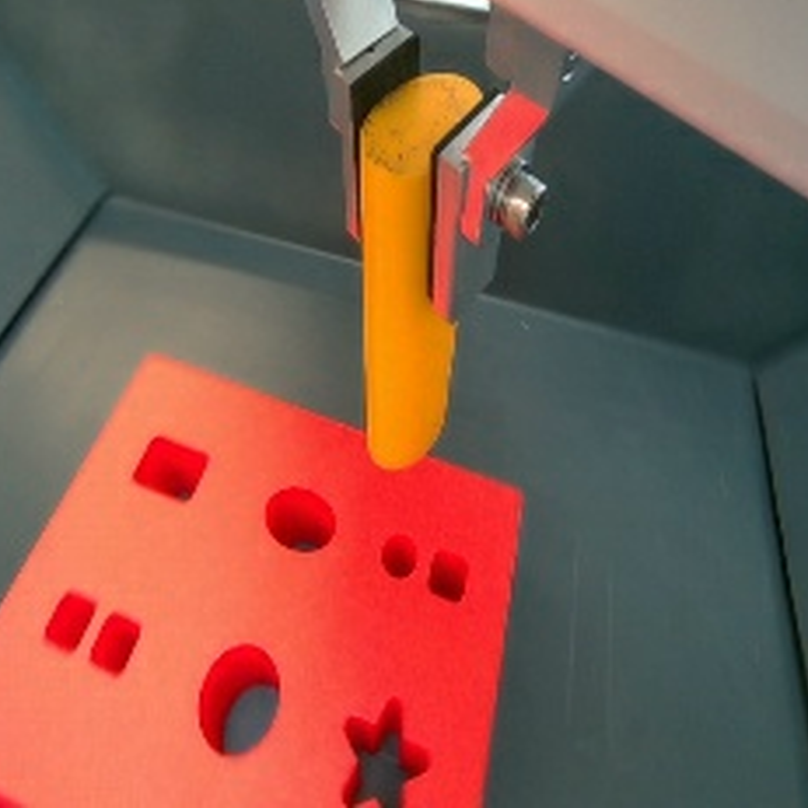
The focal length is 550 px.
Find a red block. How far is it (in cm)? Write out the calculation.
Pixel: (218, 543)
Endpoints: (15, 582), (508, 582)
Size in pixels = 508 - 15 = 493 px
Physical size ≈ 23.9 cm
Distance from the camera = focal length · physical size / size in pixels = 550 · 23.9 / 493 = 26.7 cm
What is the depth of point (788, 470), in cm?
34.4
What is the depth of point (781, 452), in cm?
35.2
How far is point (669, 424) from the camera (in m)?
0.377
